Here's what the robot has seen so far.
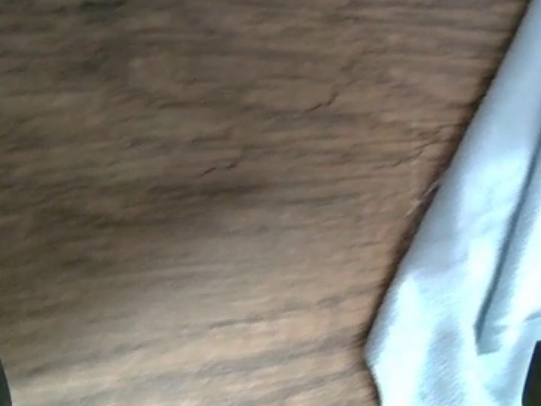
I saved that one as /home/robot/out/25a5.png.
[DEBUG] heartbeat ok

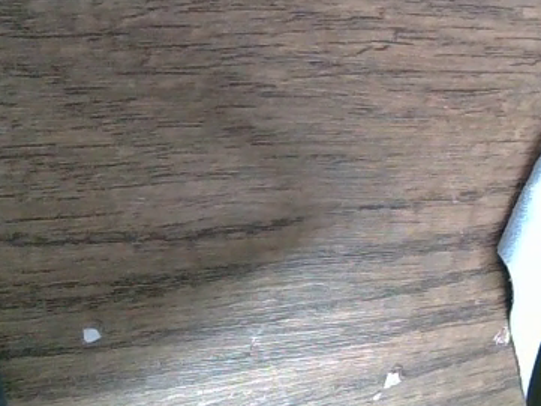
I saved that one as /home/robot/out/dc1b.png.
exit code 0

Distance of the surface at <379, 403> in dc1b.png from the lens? 0.135 m
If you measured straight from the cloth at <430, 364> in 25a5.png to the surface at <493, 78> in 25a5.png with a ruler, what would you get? 0.077 m
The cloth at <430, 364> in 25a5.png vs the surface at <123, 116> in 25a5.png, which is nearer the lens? the surface at <123, 116> in 25a5.png
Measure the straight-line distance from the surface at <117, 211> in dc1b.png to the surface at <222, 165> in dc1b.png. 0.021 m
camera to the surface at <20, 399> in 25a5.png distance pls 0.108 m
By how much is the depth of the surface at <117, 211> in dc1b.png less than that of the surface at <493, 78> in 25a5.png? 0.050 m
